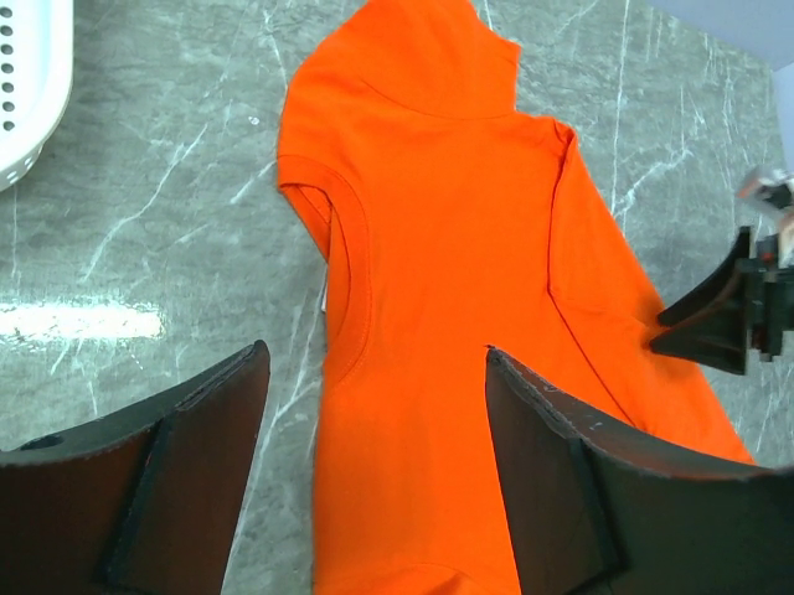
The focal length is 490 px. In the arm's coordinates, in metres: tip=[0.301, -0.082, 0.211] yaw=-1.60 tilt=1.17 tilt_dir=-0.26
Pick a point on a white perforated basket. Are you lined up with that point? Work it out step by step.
White perforated basket: at (45, 68)
Going straight down, the gripper lands at: (249, 386)
Gap right in the image: about -0.120 m
Gap up in the image: about 0.138 m
Image right, in the arm's axes = (cos(yaw), sin(yaw)) = (cos(-1.60), sin(-1.60)) = (-0.029, -1.000)
Image up, in the arm's axes = (-sin(yaw), cos(yaw)) = (1.000, -0.029)
Move = gap right * image right + gap up * image up = -0.120 * (-0.029, -1.000) + 0.138 * (1.000, -0.029) = (0.141, 0.116) m
Target = tip + move = (0.301, -0.082) + (0.141, 0.116) = (0.442, 0.034) m
Length of the move = sqrt(0.141^2 + 0.116^2) = 0.183 m
Lined up (within 0.02 m)? 0.183 >= 0.02, so no
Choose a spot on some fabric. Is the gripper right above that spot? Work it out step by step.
Fabric: at (455, 216)
Going straight down, the gripper lands at: (249, 386)
Gap right in the image: about 0.160 m
Gap up in the image: about 0.148 m
Image right, in the arm's axes = (cos(yaw), sin(yaw)) = (cos(-1.60), sin(-1.60)) = (-0.029, -1.000)
Image up, in the arm's axes = (-sin(yaw), cos(yaw)) = (1.000, -0.029)
Move = gap right * image right + gap up * image up = 0.160 * (-0.029, -1.000) + 0.148 * (1.000, -0.029) = (0.143, -0.164) m
Target = tip + move = (0.301, -0.082) + (0.143, -0.164) = (0.444, -0.246) m
Length of the move = sqrt(0.143^2 + (-0.164)^2) = 0.218 m
Lined up (within 0.02 m)? 0.218 >= 0.02, so no
